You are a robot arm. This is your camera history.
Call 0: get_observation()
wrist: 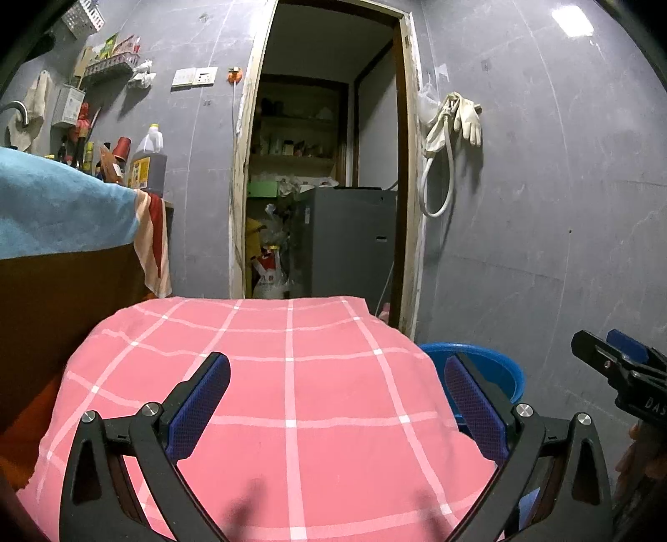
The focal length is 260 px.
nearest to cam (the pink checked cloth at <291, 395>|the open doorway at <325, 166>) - the pink checked cloth
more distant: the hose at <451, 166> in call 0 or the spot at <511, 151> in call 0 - the hose at <451, 166> in call 0
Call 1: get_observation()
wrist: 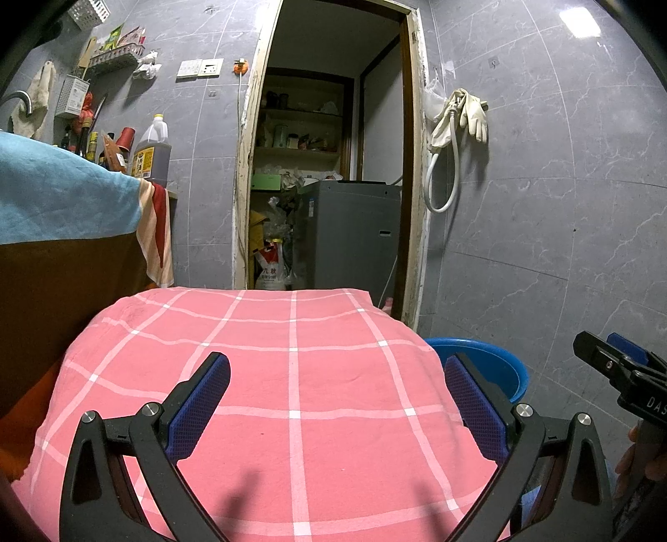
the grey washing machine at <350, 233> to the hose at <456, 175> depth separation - 44.5 cm
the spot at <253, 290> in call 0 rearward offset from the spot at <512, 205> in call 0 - 112.5 cm
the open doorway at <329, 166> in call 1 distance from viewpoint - 210.4 cm
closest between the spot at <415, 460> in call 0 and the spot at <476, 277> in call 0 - the spot at <415, 460> in call 0
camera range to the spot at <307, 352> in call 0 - 30.4 cm
